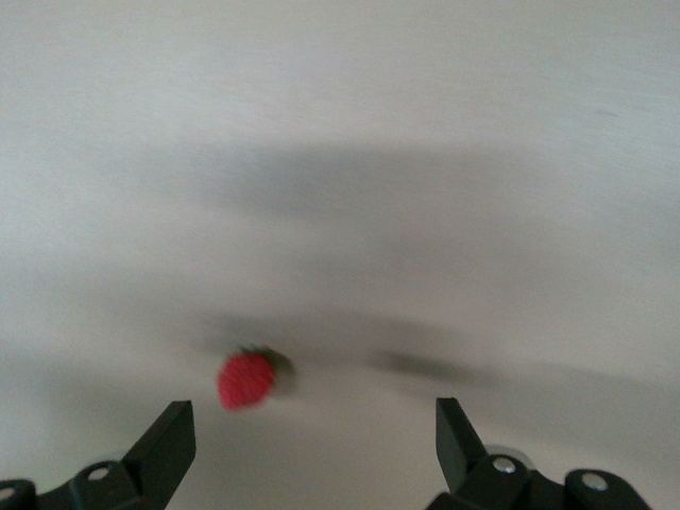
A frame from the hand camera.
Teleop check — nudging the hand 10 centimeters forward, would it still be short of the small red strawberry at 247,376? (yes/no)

no

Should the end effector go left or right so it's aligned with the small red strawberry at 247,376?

left

